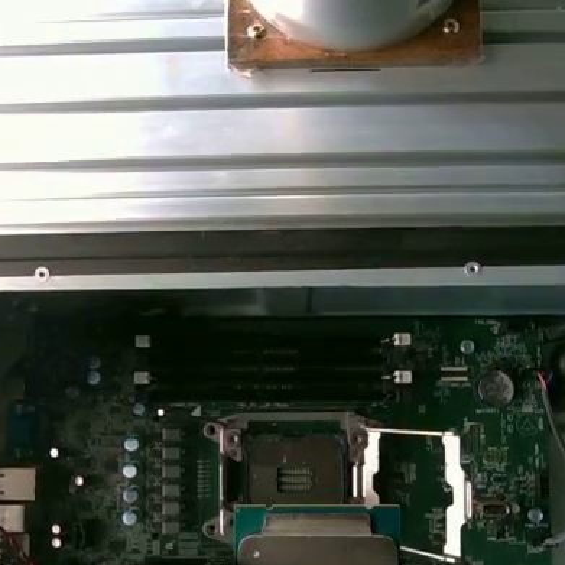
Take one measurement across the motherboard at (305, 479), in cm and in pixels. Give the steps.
Actual size ≈ 28.2 cm
Edges: (36, 478), (546, 480)
Size in pixels = √((546 - 36)² + (480 - 478)²) = 510 px
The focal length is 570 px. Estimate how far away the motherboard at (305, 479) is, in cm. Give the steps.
Distance from the camera = focal length × actual size / size in pixels = 570 × 28.2 / 510 = 31.5 cm
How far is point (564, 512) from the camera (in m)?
0.330
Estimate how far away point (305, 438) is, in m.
0.322
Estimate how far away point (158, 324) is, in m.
0.328
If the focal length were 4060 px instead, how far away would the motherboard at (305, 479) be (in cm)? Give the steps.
Distance from the camera = focal length × actual size / size in pixels = 4060 × 28.2 / 510 = 224.5 cm
